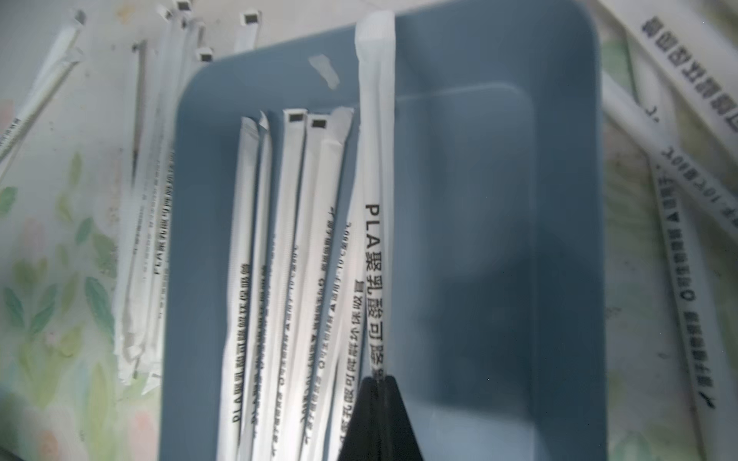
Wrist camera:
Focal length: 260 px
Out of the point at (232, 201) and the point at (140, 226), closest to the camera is the point at (232, 201).
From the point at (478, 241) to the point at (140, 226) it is 9.7 inches.
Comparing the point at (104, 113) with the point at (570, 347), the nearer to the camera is the point at (570, 347).
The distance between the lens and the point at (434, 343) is 5.3 inches.
